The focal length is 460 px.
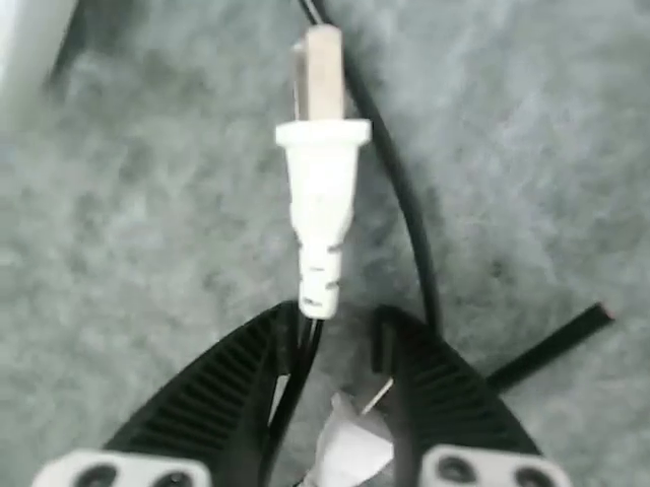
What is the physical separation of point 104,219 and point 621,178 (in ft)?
0.434

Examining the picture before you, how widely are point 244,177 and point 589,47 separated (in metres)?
0.084

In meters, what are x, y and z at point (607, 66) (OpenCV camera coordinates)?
(0.059, -0.038, 0.099)

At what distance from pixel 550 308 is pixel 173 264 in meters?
0.105

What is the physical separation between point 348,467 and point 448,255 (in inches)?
2.80

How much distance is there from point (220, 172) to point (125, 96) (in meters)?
0.028

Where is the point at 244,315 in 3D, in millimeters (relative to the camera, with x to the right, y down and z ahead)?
(-27, 21, 136)

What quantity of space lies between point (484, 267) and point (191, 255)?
0.080 meters

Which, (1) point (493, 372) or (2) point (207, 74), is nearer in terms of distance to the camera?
(2) point (207, 74)

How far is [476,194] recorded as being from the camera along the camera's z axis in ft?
0.369

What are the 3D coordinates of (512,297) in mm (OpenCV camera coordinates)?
(48, 14, 123)

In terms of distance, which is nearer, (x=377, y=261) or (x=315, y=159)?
(x=315, y=159)

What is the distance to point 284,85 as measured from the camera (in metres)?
0.109

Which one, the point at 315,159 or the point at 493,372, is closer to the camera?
the point at 315,159

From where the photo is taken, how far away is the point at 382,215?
119mm

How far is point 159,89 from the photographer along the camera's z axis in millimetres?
110

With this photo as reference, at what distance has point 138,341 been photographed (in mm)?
143

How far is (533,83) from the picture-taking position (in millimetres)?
101

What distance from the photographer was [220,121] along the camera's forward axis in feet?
0.369

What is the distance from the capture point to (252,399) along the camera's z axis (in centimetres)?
9.7

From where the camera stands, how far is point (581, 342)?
0.125m
